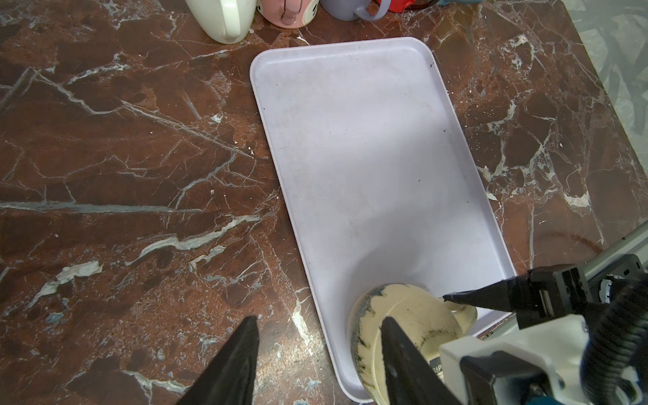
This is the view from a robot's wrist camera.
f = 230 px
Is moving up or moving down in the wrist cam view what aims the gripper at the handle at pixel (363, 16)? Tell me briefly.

Move the hand up.

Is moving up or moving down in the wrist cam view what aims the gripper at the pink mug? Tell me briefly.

Move the hand up.

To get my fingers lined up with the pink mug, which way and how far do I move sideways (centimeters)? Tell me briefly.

3.8 centimeters to the left to line up with the pink mug.

